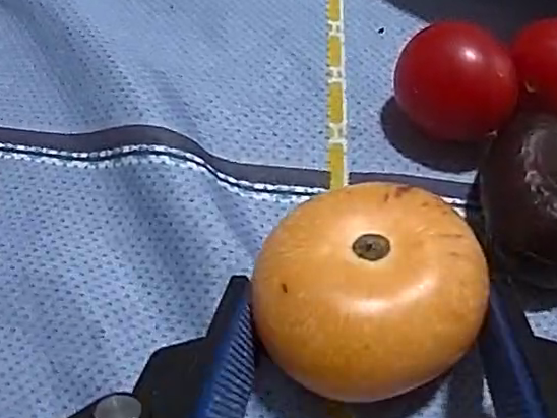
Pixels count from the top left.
the striped pale fruit seen at (367, 279) width across:
4.3 cm
